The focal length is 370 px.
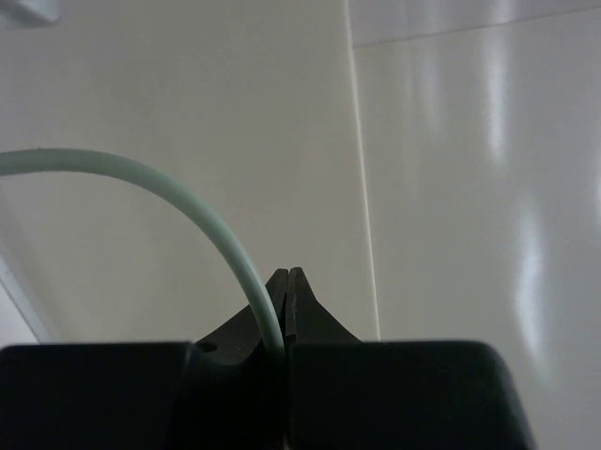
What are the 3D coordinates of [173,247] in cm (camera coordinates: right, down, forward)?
(-19.3, 2.9, 55.5)

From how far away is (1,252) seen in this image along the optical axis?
552 millimetres

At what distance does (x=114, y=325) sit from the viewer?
62.8cm

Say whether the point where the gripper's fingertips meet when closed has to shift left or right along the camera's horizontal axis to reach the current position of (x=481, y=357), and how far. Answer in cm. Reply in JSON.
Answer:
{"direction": "right", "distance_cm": 2.1}

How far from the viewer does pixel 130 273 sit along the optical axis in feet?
1.898

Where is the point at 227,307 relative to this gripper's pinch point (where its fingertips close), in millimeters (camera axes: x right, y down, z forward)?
(-116, 111, 454)

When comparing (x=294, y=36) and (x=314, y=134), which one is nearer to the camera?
(x=294, y=36)

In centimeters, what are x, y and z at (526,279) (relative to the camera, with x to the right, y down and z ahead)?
(35.5, 8.3, 58.2)

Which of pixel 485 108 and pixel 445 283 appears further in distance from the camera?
pixel 445 283

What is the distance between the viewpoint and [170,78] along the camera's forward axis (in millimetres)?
448

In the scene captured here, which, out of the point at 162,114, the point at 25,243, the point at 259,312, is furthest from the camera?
the point at 25,243

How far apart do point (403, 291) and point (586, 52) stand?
15.54 inches

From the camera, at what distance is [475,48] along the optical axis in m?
0.445

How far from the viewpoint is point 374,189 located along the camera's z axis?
1.732 ft

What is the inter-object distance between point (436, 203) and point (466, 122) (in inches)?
4.65

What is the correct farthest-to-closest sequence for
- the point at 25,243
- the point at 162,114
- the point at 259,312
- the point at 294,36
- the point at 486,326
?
1. the point at 486,326
2. the point at 25,243
3. the point at 162,114
4. the point at 294,36
5. the point at 259,312

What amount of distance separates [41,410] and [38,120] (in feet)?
1.875

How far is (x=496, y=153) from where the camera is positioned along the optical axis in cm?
49.8

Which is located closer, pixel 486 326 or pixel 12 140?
pixel 12 140

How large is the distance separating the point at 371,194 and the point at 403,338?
0.906ft

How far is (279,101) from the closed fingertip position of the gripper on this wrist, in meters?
0.358

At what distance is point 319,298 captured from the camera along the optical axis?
592 mm

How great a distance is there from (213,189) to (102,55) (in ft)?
0.677

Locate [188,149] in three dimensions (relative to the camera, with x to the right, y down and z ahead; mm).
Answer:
(-150, -103, 488)

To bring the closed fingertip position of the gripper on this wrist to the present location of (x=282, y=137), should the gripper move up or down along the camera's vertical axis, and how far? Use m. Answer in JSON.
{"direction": "up", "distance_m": 0.136}

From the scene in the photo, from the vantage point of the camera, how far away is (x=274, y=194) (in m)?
0.514

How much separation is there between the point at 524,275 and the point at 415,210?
0.698 feet
